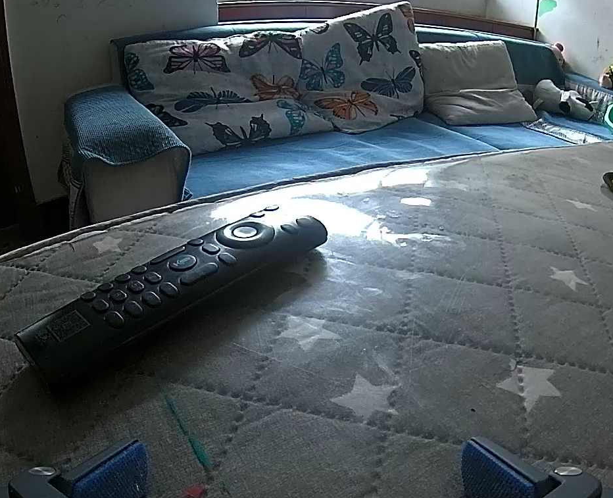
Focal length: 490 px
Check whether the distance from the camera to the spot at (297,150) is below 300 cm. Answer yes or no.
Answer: Yes.
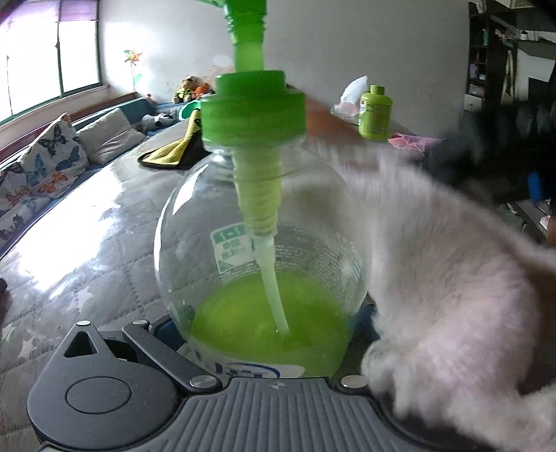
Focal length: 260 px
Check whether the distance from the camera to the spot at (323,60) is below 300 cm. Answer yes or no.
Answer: Yes.
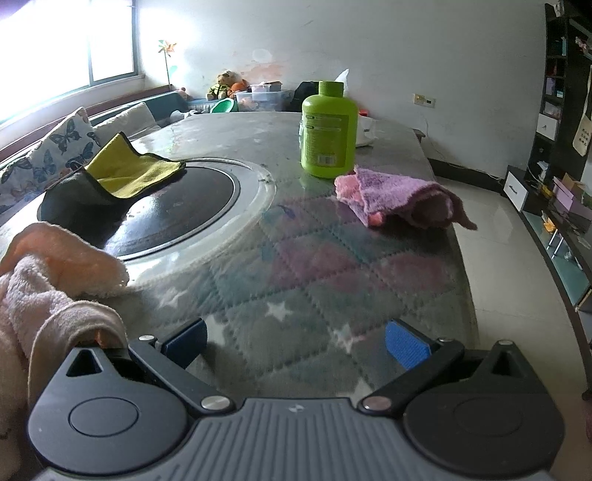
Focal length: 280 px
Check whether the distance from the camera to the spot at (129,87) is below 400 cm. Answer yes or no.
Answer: Yes.
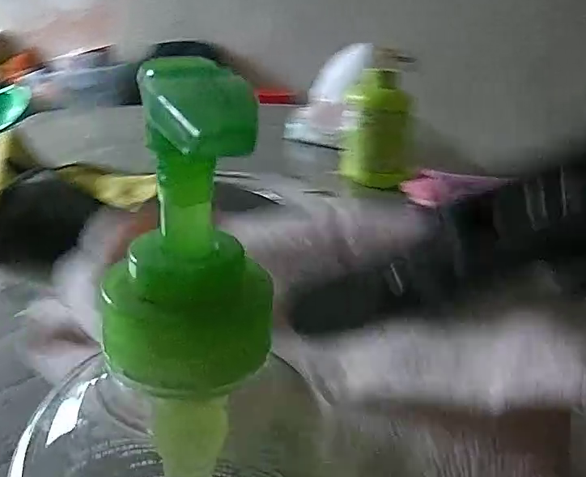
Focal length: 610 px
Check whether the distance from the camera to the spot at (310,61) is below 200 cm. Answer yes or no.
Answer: No.
